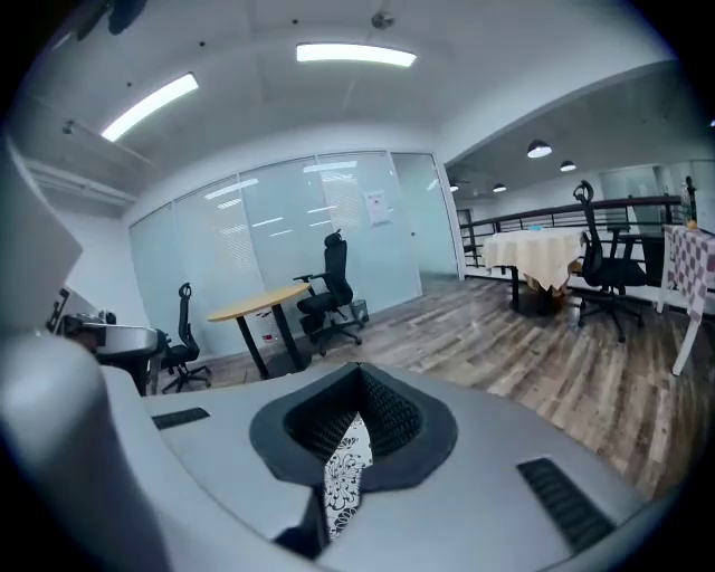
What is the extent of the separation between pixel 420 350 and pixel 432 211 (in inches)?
80.45

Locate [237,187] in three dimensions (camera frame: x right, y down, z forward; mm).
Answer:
(-1551, -1197, 1718)

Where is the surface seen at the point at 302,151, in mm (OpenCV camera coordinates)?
(-724, -1647, 1781)

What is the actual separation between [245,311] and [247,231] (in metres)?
1.34

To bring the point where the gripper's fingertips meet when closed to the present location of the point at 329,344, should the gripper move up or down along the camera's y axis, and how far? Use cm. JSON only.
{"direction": "down", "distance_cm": 65.7}

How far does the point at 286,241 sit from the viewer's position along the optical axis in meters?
2.00

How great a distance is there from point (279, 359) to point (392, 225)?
7.243ft

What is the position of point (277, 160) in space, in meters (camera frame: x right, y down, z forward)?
(-1.027, -1.521, 1.744)

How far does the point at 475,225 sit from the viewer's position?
2.29 metres

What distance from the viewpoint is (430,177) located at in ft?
7.48

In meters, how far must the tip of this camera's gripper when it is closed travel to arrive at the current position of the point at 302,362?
1.71

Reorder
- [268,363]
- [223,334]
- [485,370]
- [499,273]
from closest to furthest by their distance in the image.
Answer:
[485,370] < [268,363] < [223,334] < [499,273]

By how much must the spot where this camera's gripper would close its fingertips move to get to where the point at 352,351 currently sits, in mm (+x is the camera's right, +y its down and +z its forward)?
(-60, 633, 1471)

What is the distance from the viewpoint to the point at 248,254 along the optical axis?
1.91 m

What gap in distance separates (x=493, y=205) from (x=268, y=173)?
3.39 m

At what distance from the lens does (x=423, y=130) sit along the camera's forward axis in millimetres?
2069

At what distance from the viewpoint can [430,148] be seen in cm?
216.3

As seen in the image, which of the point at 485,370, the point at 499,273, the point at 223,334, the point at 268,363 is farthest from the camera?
the point at 499,273

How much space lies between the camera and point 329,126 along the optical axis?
1.77m

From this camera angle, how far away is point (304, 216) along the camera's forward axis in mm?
1984

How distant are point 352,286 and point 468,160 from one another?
2.57 meters

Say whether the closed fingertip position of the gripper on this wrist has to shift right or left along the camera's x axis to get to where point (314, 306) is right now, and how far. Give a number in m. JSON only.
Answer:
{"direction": "left", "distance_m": 0.463}

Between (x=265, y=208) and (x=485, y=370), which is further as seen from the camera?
(x=265, y=208)

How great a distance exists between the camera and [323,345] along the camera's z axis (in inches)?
67.87

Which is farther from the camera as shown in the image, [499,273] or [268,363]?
[499,273]

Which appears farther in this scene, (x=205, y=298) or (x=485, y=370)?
(x=205, y=298)

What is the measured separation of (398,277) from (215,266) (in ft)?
8.30
